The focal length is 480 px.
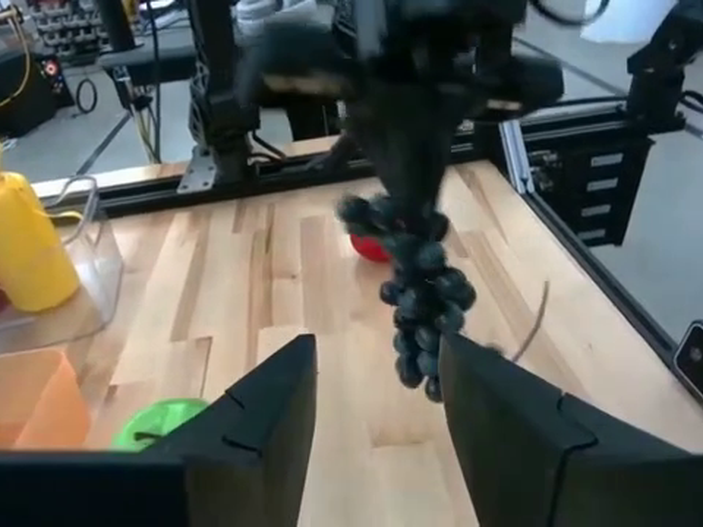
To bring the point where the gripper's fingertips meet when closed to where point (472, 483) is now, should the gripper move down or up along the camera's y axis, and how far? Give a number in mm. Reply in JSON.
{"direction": "down", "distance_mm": 21}

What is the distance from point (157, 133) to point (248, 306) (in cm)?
76.6

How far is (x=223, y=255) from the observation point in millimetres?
558

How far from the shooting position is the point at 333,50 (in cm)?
23.3

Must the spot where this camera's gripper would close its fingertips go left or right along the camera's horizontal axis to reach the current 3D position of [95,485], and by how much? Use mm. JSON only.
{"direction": "left", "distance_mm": 26}

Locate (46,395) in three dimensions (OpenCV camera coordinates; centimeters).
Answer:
(-20.9, 9.1, 31.5)

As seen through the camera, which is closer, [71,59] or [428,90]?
[428,90]

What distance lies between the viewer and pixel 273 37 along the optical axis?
0.22 m

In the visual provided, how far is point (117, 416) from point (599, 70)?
402.5 cm

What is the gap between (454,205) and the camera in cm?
59.3

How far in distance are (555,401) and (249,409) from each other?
0.05 meters

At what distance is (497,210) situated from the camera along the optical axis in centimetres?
57.2

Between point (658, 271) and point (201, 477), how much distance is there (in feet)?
6.89

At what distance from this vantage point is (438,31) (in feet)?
0.82

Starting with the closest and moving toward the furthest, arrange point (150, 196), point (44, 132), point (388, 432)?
point (388, 432) → point (150, 196) → point (44, 132)

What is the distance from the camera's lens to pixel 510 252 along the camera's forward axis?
50.1cm

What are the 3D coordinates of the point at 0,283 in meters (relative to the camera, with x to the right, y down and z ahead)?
(-0.364, 0.021, 0.477)

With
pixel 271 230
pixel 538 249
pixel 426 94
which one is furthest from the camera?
pixel 271 230

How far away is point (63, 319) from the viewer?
19.15 inches

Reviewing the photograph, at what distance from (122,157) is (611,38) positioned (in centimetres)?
389.0

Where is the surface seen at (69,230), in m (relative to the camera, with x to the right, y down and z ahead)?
(-0.306, -0.036, 0.504)

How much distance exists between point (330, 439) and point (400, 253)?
0.528ft

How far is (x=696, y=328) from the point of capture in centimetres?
32.7

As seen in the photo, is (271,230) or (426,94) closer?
(426,94)

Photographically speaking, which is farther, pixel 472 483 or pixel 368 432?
pixel 368 432

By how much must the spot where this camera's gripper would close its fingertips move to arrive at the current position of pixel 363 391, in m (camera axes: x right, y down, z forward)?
(0.003, 0.081, 0.265)

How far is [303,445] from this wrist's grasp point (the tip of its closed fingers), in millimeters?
32
